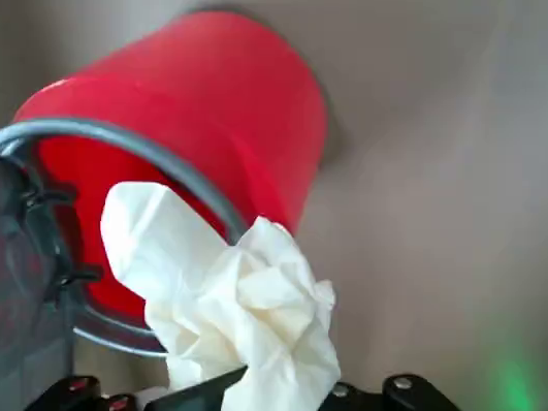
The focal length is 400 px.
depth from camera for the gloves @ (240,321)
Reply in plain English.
The gloves @ (240,321) lies at roughly 11.9 centimeters from the camera.
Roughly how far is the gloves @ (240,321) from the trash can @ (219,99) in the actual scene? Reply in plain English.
Straight-line distance, the gloves @ (240,321) to the trash can @ (219,99): 13.6 centimeters.
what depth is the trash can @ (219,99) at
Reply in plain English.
In camera coordinates, the trash can @ (219,99) has a depth of 21.8 centimeters.
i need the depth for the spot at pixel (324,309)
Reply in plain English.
The distance from the camera to the spot at pixel (324,309) is 12.6 centimeters.
